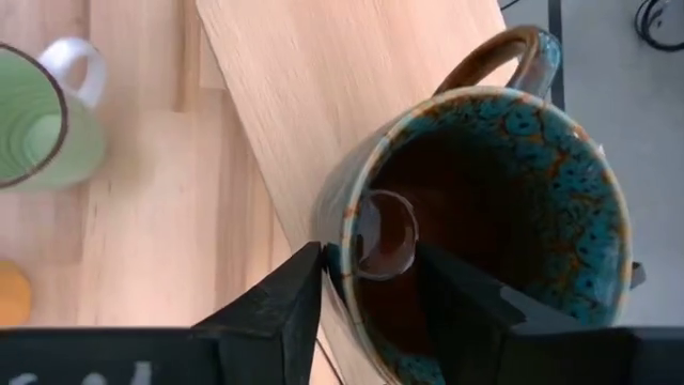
Q: Robot, how far forward along the tool axis is the mug at x=575, y=217 from your fingertips in inches?
A: about 0.3 inches
Q: Left or right of the claw is the mug at x=575, y=217?
A: right
